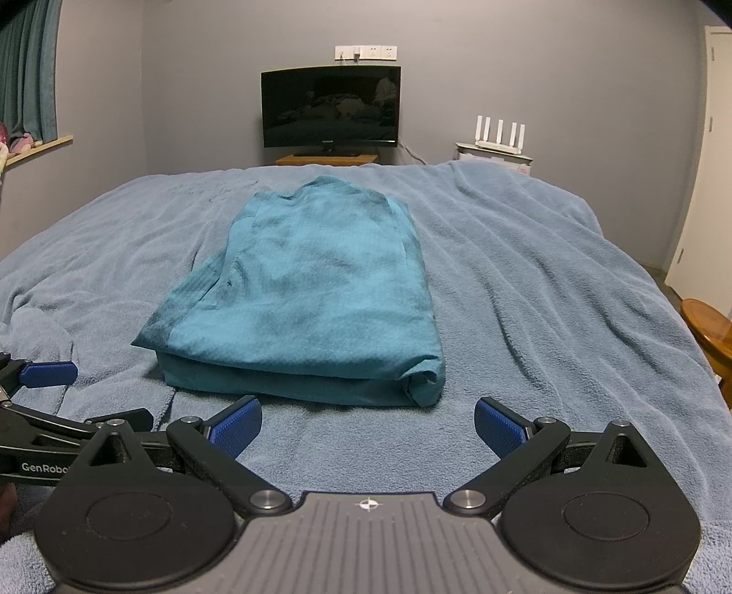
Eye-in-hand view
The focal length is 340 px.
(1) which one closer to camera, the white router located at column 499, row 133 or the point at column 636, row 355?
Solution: Closer: the point at column 636, row 355
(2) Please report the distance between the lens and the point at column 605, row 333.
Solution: About 41.2 cm.
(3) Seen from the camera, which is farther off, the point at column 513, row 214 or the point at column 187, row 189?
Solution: Looks like the point at column 187, row 189.
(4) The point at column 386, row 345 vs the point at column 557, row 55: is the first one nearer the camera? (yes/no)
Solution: yes
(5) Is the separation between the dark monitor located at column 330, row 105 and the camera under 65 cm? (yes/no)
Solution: no
